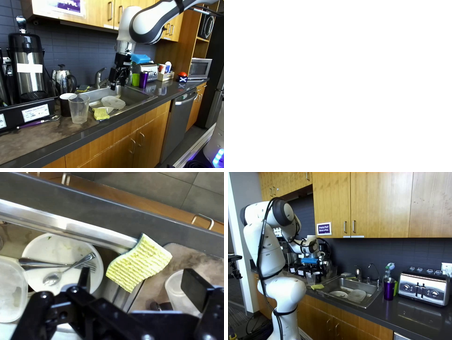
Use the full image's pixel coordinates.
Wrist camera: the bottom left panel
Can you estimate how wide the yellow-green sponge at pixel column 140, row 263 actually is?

6.5 cm.

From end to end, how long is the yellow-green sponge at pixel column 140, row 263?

11.3 cm.

